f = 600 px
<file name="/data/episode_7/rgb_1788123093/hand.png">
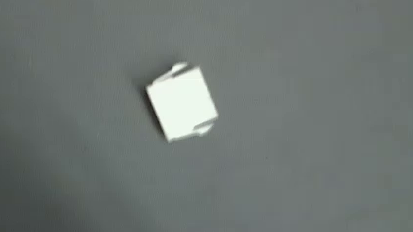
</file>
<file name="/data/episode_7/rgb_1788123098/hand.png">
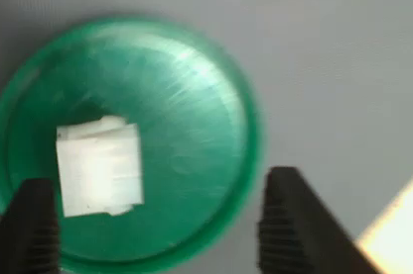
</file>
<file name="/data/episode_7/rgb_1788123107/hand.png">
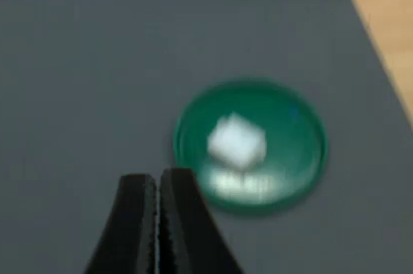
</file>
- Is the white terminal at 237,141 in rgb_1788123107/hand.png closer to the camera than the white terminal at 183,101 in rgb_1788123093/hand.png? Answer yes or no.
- No
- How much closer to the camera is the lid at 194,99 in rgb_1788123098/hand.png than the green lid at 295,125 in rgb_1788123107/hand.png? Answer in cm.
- 15.2cm
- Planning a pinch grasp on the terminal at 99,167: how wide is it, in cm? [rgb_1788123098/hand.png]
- 2.5cm
